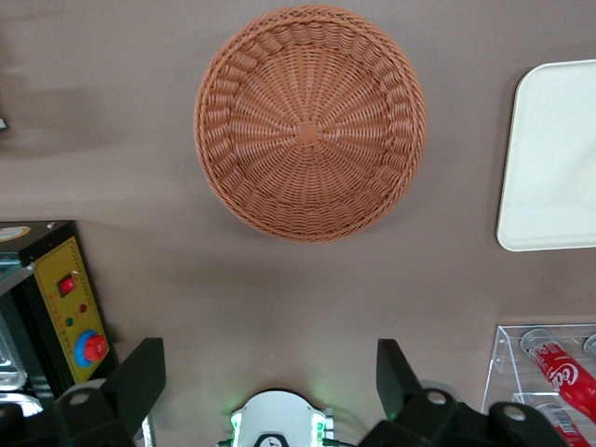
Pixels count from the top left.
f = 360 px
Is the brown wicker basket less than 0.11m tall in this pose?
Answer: Yes.
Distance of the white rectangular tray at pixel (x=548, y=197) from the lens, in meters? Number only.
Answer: 0.530
